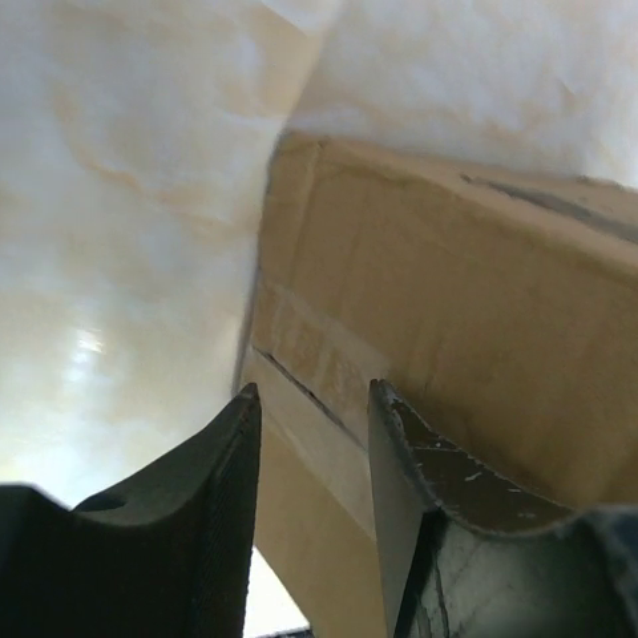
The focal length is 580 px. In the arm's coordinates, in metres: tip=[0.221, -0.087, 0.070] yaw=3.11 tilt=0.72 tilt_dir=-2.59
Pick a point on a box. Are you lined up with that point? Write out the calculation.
Box: pixel (616, 338)
Going straight down, the gripper lands at: (212, 308)
Offset right in the image ≈ 0.024 m
Offset up in the image ≈ 0.036 m (as if seen from straight overhead; perspective puts the point's pixel below the landing spot)
Image right, in the arm's axes = (cos(yaw), sin(yaw)) = (cos(3.11), sin(3.11)) = (-1.000, 0.032)
Image up, in the arm's axes = (-sin(yaw), cos(yaw)) = (-0.032, -1.000)
Move = offset right · image right + offset up · image up = 0.024 · (-1.000, 0.032) + 0.036 · (-0.032, -1.000) = (-0.025, -0.035) m
Goal = tip + move = (0.221, -0.087) + (-0.025, -0.035) = (0.196, -0.122) m
Length of the move = √((-0.025)² + (-0.035)²) = 0.043 m
Lined up (within 0.02 m)? 0.043 ≥ 0.02, so no
